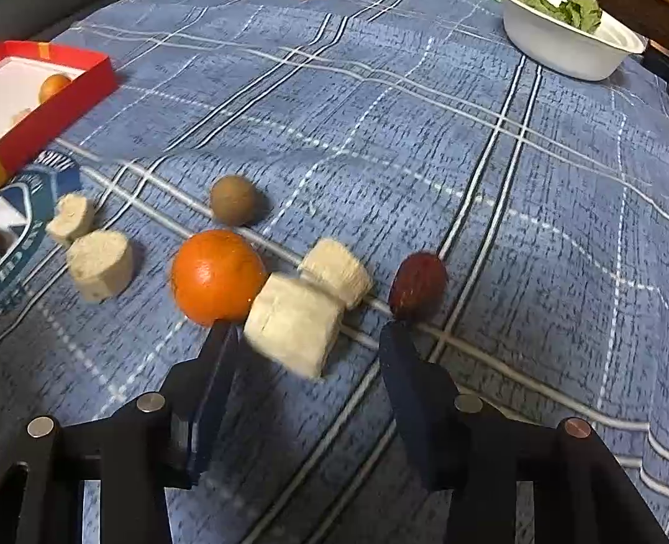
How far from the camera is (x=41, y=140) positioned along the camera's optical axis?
0.645 ft

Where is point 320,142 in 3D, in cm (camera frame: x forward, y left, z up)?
(19.2, 0.7, 6.7)

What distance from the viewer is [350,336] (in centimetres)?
13.6

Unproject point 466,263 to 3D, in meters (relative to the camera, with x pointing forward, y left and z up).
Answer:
(0.153, -0.055, 0.003)

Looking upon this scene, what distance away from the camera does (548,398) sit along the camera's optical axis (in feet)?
0.393

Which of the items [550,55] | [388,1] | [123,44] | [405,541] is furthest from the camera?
[388,1]

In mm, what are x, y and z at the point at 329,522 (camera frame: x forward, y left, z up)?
(101, 0, -78)

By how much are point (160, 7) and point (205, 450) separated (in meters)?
0.458

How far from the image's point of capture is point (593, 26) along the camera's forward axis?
233 millimetres

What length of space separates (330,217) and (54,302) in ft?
0.434

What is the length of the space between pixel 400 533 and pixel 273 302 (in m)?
0.085

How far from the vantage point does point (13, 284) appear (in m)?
0.143

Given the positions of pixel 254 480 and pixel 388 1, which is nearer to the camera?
pixel 254 480

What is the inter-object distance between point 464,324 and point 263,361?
0.245 feet

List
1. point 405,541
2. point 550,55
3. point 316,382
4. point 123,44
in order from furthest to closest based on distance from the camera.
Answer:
point 123,44 → point 550,55 → point 316,382 → point 405,541

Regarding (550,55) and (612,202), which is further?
(550,55)

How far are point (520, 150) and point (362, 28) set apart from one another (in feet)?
0.572

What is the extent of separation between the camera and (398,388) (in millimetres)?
96

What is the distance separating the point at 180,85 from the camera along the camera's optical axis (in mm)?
231

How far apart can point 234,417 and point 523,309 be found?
11.5 cm

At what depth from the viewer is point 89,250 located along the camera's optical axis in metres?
0.136

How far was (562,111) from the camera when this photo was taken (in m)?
0.216

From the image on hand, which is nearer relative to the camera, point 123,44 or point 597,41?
point 597,41
